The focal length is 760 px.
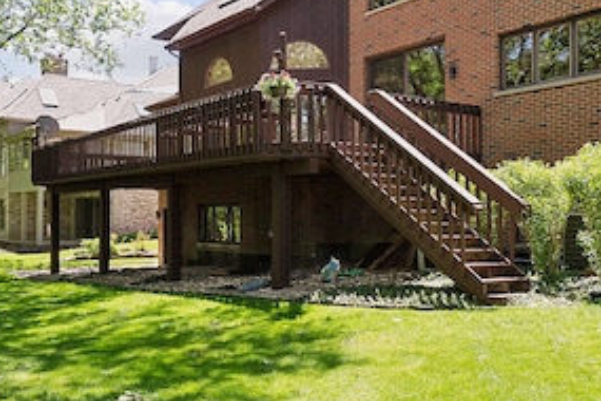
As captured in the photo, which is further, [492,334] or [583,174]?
[583,174]

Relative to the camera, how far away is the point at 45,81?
42.4 m

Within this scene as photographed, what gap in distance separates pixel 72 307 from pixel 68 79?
3391cm

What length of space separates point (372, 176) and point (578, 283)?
3.09 m

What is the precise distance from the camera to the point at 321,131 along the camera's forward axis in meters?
11.4

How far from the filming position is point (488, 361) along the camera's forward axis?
629 centimetres

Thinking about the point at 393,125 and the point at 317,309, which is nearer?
the point at 317,309

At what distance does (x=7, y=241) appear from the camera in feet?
125

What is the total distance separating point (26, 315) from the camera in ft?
37.7

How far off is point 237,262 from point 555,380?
41.7ft

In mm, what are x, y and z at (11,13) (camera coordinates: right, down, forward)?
(-8992, -5820, 23129)

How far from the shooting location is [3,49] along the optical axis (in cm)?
2341

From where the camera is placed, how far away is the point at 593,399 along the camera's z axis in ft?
17.3

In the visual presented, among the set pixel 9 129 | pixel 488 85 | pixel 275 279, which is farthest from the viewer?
pixel 9 129

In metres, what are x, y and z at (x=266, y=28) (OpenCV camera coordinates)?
(-0.84, -4.31, 18.67)

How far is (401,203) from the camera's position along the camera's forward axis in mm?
10464

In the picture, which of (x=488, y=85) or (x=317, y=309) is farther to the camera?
(x=488, y=85)

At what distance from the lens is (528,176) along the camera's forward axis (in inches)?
383

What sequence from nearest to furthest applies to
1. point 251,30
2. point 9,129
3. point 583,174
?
point 583,174, point 251,30, point 9,129

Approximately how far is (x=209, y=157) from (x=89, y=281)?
548cm

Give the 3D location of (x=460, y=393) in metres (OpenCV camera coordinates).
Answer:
(1.14, 1.36, 5.56)

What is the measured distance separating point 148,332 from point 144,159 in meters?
6.73

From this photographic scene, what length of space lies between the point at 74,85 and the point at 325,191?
103 feet
